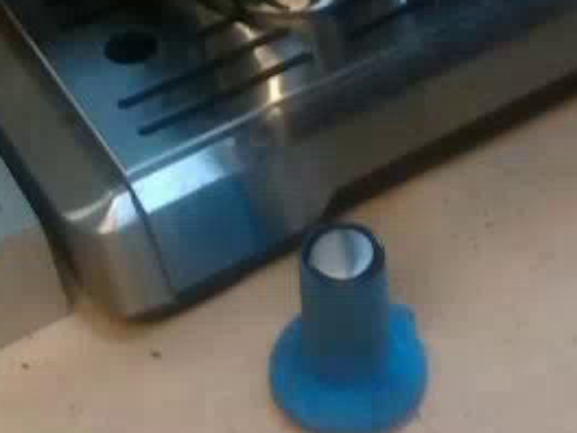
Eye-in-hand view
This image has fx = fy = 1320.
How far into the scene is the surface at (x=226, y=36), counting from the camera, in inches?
18.2 inches
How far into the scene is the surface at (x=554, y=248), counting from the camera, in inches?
18.2 inches
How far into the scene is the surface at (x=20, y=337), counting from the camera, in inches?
17.7 inches
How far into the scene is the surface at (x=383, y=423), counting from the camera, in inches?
16.0 inches
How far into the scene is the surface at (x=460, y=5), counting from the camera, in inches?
18.2 inches
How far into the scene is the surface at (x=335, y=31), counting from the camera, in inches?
18.0 inches
